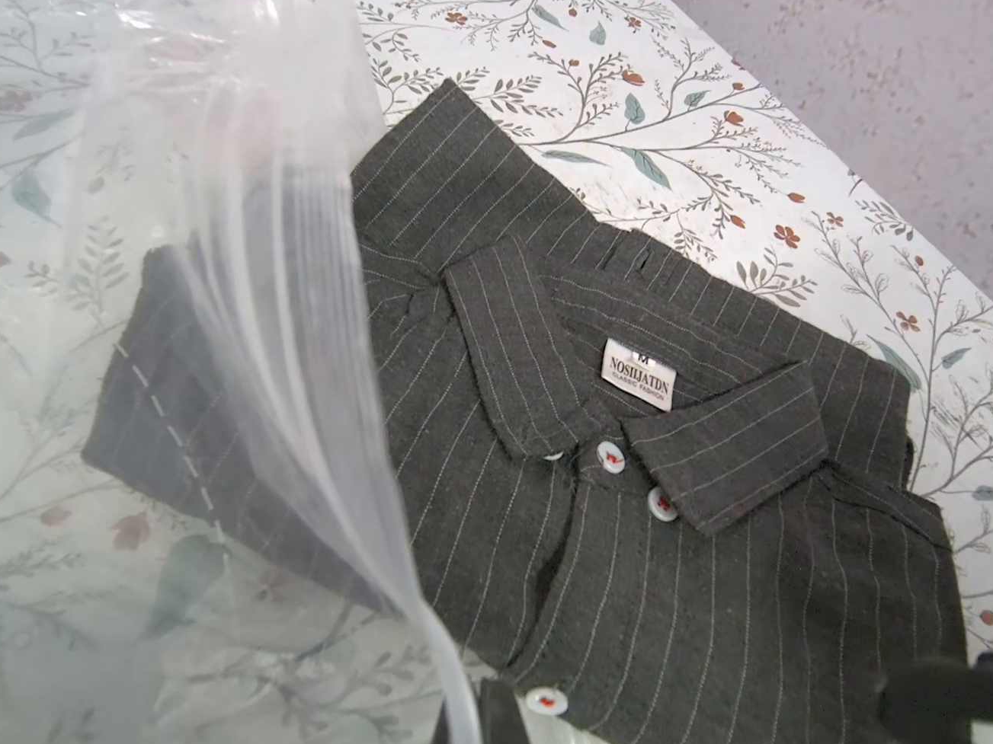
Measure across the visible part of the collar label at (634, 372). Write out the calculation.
Real size ≈ 3.1 cm
Edge pixels: (603, 357), (672, 392)
Size in pixels = √((672 - 603)² + (392 - 357)²) = 77 px
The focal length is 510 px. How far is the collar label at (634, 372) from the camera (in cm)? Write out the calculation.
Distance = focal length · real size / size in pixels = 510 · 3.1 / 77 = 20.5 cm
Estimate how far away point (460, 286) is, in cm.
20.4
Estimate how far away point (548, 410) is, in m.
0.184
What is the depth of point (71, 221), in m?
0.213
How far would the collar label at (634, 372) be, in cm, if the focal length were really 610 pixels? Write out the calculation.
Distance = focal length · real size / size in pixels = 610 · 3.1 / 77 = 24.6 cm
